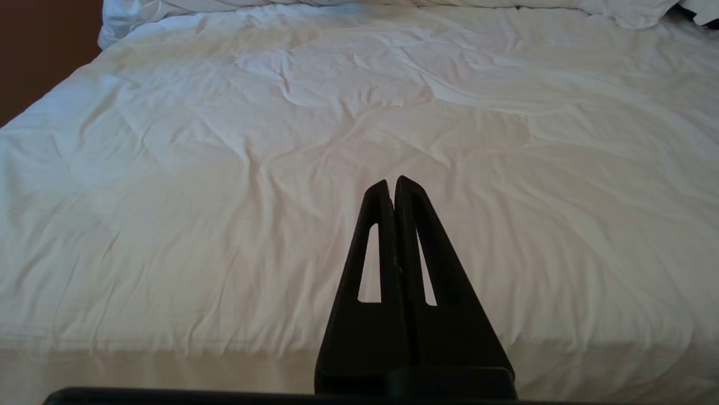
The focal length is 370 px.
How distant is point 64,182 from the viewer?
0.548 meters

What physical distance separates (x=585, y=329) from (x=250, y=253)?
37.6cm

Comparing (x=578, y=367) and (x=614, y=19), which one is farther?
(x=614, y=19)

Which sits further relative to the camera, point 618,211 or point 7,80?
point 7,80

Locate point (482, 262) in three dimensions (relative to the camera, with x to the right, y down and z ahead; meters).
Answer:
(0.144, 0.064, 0.416)

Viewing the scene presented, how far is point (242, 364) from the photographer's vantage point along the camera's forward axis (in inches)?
15.22

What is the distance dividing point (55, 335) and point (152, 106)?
1.519 feet

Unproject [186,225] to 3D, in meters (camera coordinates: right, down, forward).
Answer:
(-0.227, 0.024, 0.477)

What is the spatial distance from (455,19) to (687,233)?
84.3cm

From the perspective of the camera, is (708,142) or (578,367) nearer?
(578,367)

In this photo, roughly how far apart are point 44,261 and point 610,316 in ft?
2.159

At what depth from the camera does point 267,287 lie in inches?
16.30

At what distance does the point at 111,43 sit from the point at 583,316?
58.55 inches

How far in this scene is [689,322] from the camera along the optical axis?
36.2cm

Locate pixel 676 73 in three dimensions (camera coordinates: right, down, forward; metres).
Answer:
(0.672, -0.280, 0.748)

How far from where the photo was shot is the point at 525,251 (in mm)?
426

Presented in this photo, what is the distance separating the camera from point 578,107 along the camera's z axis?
26.08 inches

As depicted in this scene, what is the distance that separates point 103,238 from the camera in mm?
468

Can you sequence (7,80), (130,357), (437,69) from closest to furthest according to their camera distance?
(130,357)
(437,69)
(7,80)

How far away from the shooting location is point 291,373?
0.387 m

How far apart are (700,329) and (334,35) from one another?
3.077ft

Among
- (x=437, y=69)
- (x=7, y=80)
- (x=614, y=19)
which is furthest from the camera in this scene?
(x=7, y=80)

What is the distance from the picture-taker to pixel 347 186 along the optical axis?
519 millimetres
